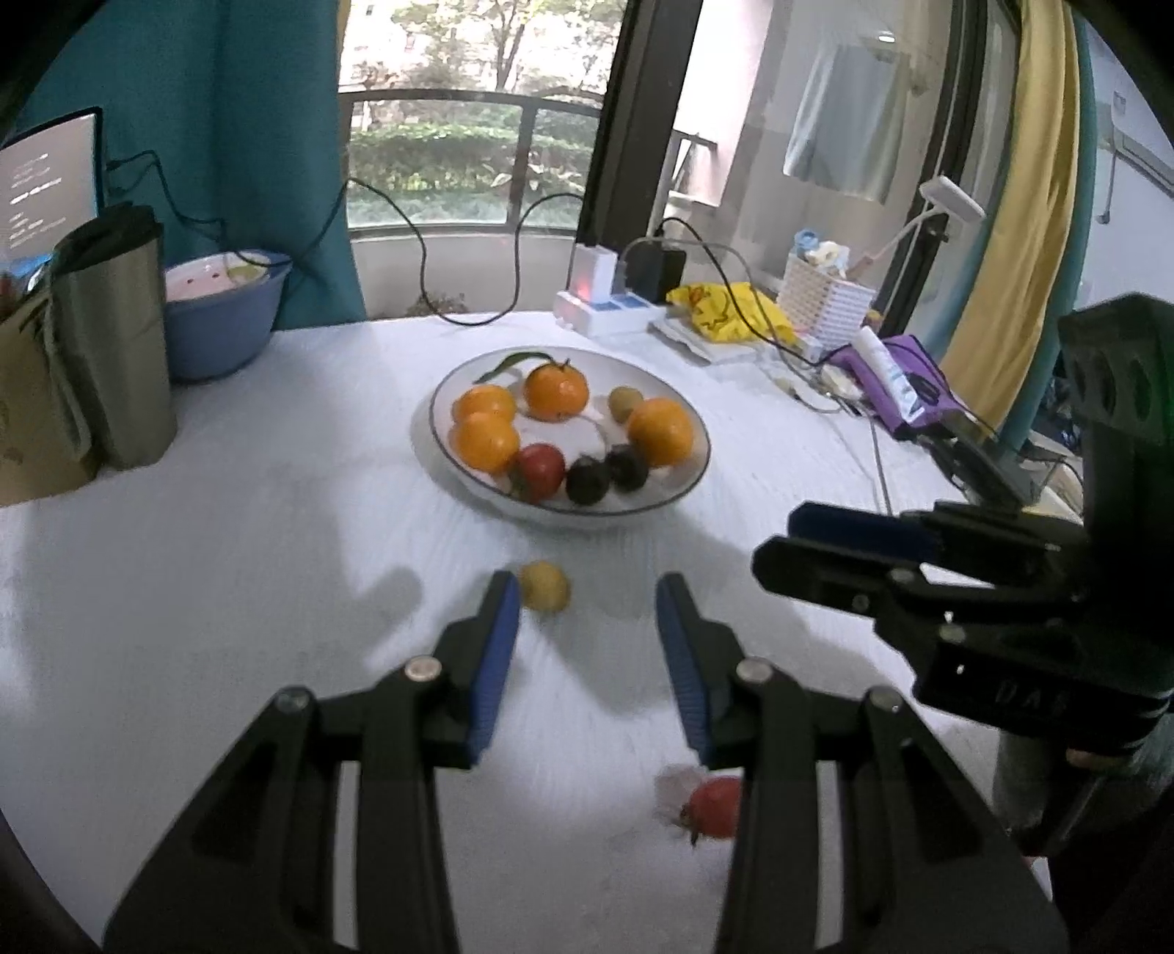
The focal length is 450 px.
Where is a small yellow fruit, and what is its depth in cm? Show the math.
Location: (544, 584)
Endpoints: (539, 561), (551, 614)
Size in pixels = √((551 - 539)² + (614 - 561)²) = 54 px
Actual size ≈ 2.5 cm
Depth = focal length × actual size / size in pixels = 450 × 2.5 / 54 = 20.8 cm
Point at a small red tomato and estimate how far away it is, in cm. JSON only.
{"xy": [712, 806], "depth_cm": 12.6}
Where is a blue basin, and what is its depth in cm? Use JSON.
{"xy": [221, 323], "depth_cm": 24.0}
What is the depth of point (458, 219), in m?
1.674
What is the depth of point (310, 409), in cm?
27.8
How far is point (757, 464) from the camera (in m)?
0.324
